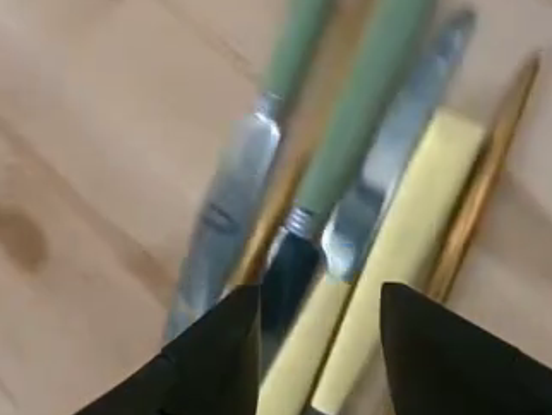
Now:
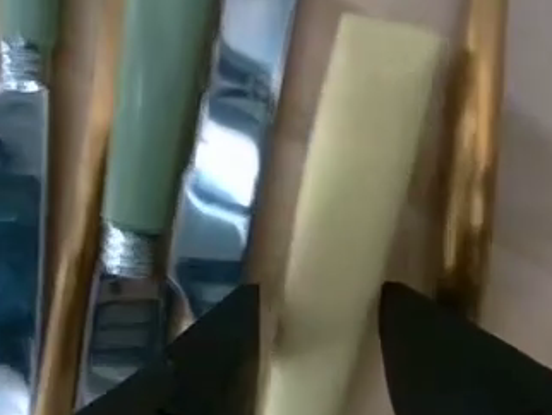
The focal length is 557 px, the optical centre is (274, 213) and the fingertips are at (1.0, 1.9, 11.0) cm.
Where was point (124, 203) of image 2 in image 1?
[308, 201]
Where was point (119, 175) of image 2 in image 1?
[309, 185]
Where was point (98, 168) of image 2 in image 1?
[295, 178]
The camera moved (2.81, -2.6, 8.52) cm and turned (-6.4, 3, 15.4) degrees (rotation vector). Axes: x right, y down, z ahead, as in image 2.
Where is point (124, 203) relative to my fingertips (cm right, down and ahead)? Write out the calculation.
In image 1: (308, 201)
Lens distortion: small
Corrected for the turn = (308, 201) rotated by (6.4, -3, -15.4) degrees = (266, 134)
Disparity in x = 266 − 124 = 142 px
Pixels from centre = 266 − 274 = -8 px
Depth = (focal length × move right − pixels from centre × move ahead) / disparity = (557 × 2.81 − (-8) × 8.52) / 142 = (1565.17 − (-68.16)) / 142 = 1633.33 / 142 = 11.5 cm
Right of the camera = (x − centre x) × depth / focal length = (124 − 274) × 11.5 / 557 = -3.1 cm
Down from the camera = (y − centre y) × depth / focal length = (203 − 213) × 11.5 / 557 = -0.2 cm
Offset = (right, down, depth) − fingertips = (-3.1, -0.2, 11.5) − (1.0, 1.9, 11.0) = (-4.1, -2.1, 0.5) cm
Between the fingers? no
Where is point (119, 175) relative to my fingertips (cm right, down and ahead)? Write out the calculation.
In image 1: (309, 185)
Lens distortion: small
Corrected for the turn = (309, 185) rotated by (6.4, -3, -15.4) degrees = (263, 118)
Disparity in x = 263 − 119 = 144 px
Pixels from centre = 263 − 274 = -11 px
Depth = (focal length × move right − pixels from centre × move ahead) / disparity = (557 × 2.81 − (-11) × 8.52) / 144 = (1565.17 − (-93.72)) / 144 = 1658.89 / 144 = 11.5 cm
Right of the camera = (x − centre x) × depth / focal length = (119 − 274) × 11.5 / 557 = -3.2 cm
Down from the camera = (y − centre y) × depth / focal length = (175 − 213) × 11.5 / 557 = -0.8 cm
Offset = (right, down, depth) − fingertips = (-3.2, -0.8, 11.5) − (1.0, 1.9, 11.0) = (-4.2, -2.7, 0.5) cm
Between the fingers? no
